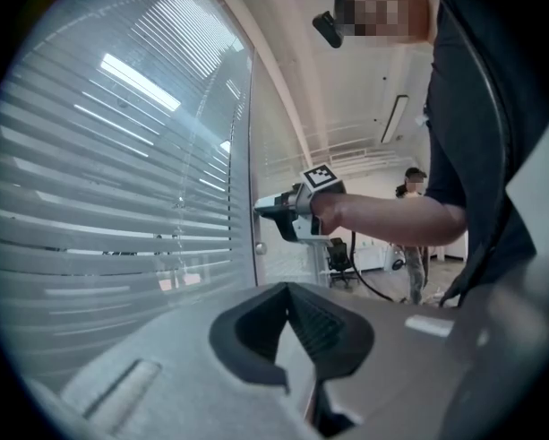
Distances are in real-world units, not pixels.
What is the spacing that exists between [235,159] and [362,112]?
10.119 feet

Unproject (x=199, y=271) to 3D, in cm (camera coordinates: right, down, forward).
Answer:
(-12.0, 8.2, 19.5)

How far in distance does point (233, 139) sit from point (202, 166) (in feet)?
0.48

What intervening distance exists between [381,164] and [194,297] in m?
3.95

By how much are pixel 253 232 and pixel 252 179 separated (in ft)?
0.46

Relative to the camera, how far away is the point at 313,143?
9.462 ft

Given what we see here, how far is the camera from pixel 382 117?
1.90 metres

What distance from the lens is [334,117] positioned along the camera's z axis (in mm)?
2134

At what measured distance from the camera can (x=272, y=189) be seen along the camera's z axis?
0.53 m

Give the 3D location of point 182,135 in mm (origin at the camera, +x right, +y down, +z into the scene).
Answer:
(-161, -145, 187)

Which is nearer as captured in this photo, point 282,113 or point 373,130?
point 282,113

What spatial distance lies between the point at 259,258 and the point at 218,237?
112 mm

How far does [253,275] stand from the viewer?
30.7 cm

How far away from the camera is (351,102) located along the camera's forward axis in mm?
1754

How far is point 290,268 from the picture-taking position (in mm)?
580

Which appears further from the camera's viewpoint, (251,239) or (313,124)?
(313,124)

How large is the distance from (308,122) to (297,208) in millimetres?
2872

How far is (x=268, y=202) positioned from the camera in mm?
292

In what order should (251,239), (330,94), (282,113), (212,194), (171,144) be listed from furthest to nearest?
1. (330,94)
2. (282,113)
3. (251,239)
4. (212,194)
5. (171,144)

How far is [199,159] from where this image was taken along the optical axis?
8.77 inches

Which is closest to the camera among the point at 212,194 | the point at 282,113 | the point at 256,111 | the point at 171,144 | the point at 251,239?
the point at 171,144

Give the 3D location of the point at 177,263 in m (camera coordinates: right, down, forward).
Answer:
(-0.136, 0.061, 0.165)
